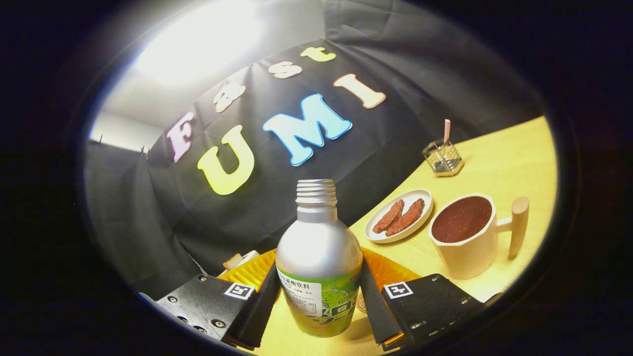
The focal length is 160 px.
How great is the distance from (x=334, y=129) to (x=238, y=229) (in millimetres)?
675

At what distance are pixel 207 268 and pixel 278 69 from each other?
1441mm

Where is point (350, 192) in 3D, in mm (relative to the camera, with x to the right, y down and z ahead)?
(122, 39, 658)

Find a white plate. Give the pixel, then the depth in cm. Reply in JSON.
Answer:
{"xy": [378, 233], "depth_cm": 33.9}

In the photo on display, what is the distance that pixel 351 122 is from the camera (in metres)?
0.697

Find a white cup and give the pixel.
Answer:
[470,246]

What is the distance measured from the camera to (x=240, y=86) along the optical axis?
0.745 metres

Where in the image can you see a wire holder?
[443,159]

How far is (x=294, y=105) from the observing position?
0.710 m

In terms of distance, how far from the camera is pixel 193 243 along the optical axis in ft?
2.070

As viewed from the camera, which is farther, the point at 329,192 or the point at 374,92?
the point at 374,92

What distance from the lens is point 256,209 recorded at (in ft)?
2.140

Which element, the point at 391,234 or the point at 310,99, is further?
the point at 310,99

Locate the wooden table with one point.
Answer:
(514, 158)

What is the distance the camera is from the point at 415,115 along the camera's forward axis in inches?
27.86

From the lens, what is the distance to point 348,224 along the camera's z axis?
0.644 metres

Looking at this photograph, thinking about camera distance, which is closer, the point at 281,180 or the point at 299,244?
the point at 299,244

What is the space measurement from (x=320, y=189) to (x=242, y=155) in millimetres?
701

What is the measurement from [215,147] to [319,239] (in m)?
0.845

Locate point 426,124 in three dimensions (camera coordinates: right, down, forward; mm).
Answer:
(584, -381, 703)

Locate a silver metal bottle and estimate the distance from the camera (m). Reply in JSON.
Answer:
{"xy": [318, 246], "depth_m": 0.091}

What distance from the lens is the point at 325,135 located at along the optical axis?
2.255 feet
